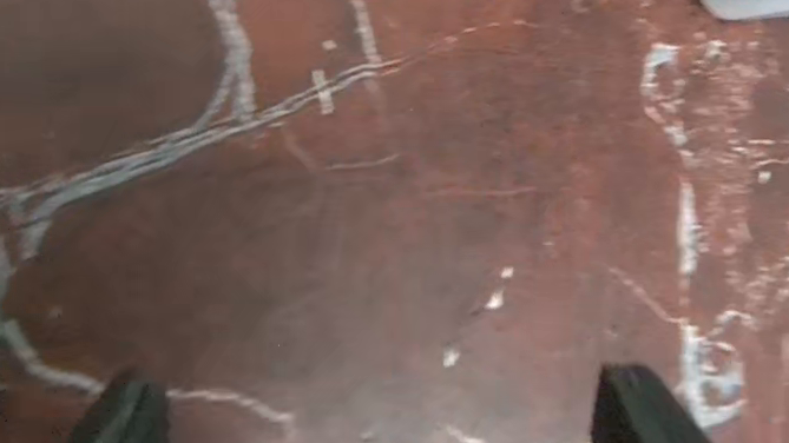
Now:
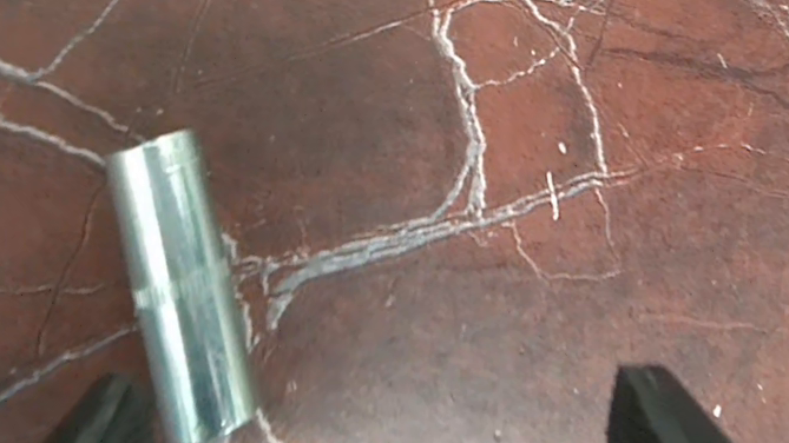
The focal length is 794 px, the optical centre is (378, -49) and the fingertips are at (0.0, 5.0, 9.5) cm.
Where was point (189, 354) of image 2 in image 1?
out of view
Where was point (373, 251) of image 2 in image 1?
[134, 167]
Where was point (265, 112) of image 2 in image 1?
[3, 45]
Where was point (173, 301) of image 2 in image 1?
out of view
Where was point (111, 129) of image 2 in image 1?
out of view
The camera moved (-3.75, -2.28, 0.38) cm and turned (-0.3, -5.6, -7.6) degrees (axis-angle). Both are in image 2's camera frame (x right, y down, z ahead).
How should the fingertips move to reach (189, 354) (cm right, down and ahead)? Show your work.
In image 1: out of view, so can't triangulate
Depth ≈ 13.4 cm
Right of the camera ≈ -3.2 cm
Down from the camera ≈ 6.4 cm
From the fingertips = (right, down, depth) − fingertips = (-3.2, 6.4, 13.4) − (0.0, 5.0, 9.5) = (-3.2, 1.4, 3.9) cm
Is that point where the fingertips would close? no
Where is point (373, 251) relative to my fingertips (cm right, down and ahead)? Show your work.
In image 1: (134, 167)
Lens distortion: small
Corrected for the turn = (134, 167) rotated by (0.3, 5.6, 7.6) degrees = (192, 129)
Disparity in x = 192 − 373 = -181 px
Pixels from centre = 192 − 378 = -186 px
Depth = (focal length × move right − pixels from centre × move ahead) ÷ disparity = (794 × (-3.75) − (-186) × 0.38) ÷ (-181) = (-2977.5 − (-70.68)) ÷ (-181) = -2906.82 ÷ (-181) = 16.1 cm
Right of the camera ≈ -0.1 cm
Down from the camera ≈ 5.7 cm
From the fingertips = (right, down, depth) − fingertips = (-0.1, 5.7, 16.1) − (0.0, 5.0, 9.5) = (-0.1, 0.7, 6.6) cm
Is that point where the fingertips would close? no
